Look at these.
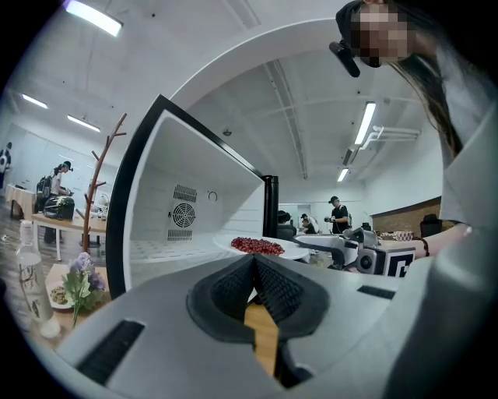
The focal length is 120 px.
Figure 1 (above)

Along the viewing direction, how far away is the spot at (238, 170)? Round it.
0.3 metres
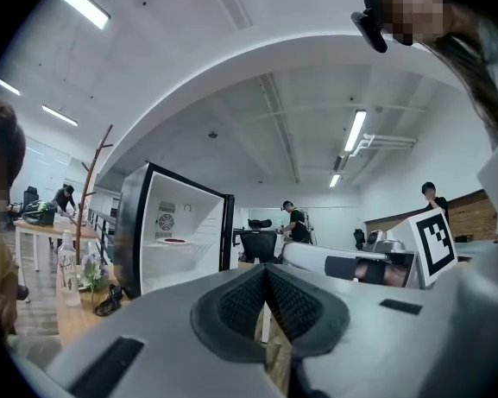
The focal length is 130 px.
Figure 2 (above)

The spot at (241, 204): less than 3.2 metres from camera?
No
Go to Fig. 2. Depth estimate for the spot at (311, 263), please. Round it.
0.1 metres
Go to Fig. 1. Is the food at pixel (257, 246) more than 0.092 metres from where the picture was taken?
Yes
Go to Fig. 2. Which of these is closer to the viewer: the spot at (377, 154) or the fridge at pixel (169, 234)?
The fridge at pixel (169, 234)
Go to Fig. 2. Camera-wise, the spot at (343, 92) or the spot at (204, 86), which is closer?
The spot at (204, 86)
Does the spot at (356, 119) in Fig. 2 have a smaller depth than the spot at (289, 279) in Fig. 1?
No
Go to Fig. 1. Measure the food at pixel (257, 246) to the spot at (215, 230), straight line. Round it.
0.4 metres
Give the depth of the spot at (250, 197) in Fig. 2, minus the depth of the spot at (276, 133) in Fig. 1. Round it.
3.0 metres
